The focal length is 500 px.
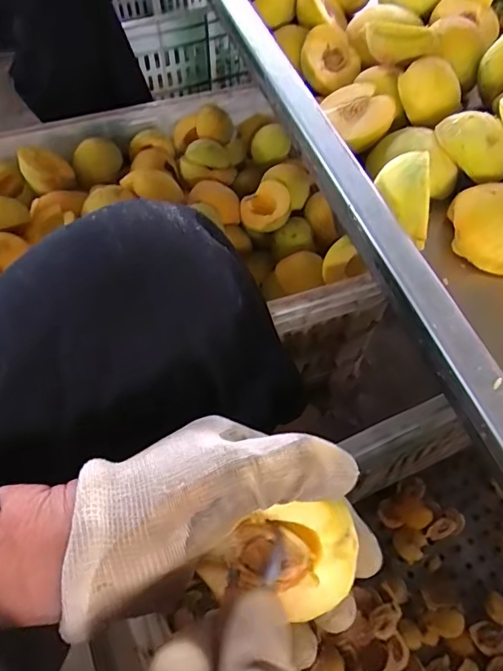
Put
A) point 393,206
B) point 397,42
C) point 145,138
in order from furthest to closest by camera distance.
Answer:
point 145,138, point 397,42, point 393,206

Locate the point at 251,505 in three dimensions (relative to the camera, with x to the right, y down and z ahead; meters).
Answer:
(0.000, 0.064, 0.188)

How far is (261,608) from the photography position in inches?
6.85

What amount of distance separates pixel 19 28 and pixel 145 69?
0.837 ft

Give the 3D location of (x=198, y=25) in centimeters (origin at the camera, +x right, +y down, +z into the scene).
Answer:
(-8.5, -49.2, 79.0)

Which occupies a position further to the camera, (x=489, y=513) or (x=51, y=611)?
(x=489, y=513)

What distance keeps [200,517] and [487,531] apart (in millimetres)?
565

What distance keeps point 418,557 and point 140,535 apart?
1.705 feet

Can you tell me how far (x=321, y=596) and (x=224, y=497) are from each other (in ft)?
0.219

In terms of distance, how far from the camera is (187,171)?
2.048ft

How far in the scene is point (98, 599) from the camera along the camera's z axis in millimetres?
184

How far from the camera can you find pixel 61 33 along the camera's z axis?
2.143 ft

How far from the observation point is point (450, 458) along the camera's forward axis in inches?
26.72

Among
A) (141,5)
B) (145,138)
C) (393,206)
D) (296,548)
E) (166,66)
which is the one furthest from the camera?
(141,5)

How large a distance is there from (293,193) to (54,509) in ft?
1.613

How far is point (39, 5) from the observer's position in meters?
0.578

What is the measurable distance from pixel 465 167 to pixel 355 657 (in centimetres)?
50.0

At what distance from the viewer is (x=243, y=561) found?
213 millimetres

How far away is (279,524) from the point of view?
0.206 metres

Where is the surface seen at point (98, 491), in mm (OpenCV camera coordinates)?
(-57, 59, 186)

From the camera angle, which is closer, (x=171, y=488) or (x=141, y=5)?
(x=171, y=488)

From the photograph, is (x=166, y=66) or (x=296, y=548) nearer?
(x=296, y=548)

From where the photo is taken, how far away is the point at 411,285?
26.8 cm
